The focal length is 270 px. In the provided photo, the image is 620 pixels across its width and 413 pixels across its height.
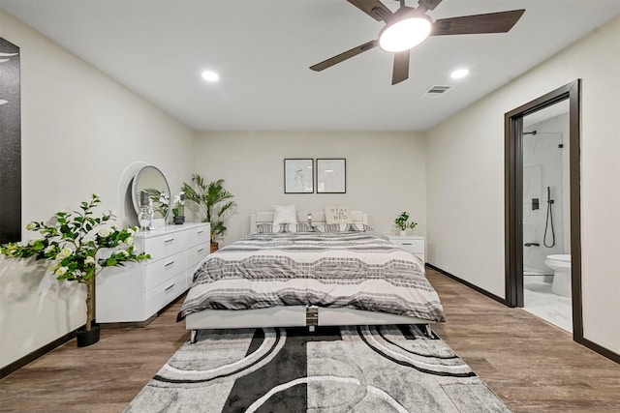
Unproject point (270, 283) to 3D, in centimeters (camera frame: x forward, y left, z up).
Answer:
(234, 34, -66)

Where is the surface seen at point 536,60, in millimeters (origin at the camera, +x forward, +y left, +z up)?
(2510, -2076, 1342)

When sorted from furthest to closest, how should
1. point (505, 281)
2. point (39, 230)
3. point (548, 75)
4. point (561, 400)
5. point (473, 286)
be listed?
point (473, 286), point (505, 281), point (548, 75), point (39, 230), point (561, 400)

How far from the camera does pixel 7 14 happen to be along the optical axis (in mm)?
1874

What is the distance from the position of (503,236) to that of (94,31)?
4279 mm

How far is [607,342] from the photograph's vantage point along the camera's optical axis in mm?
1979

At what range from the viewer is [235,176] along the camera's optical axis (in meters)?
4.91

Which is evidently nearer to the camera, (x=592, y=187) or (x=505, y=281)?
(x=592, y=187)

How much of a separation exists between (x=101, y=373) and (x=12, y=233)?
113cm

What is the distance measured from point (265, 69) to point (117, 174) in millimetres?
1923

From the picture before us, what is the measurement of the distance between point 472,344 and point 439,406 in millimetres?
883

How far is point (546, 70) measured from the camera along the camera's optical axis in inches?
99.3

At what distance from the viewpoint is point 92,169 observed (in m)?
2.59

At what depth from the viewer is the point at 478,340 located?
7.27 feet

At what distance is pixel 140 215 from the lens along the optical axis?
9.89 feet

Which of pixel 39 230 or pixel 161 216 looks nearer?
pixel 39 230

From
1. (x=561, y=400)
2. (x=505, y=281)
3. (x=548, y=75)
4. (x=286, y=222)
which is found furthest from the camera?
(x=286, y=222)

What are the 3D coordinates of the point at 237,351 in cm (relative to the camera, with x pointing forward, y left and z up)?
(206, 54, -109)

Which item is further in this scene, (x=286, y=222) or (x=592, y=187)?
(x=286, y=222)

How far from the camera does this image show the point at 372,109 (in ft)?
12.5

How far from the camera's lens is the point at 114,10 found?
5.99 ft

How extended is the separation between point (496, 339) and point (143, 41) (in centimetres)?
373

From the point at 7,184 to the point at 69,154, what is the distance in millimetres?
606
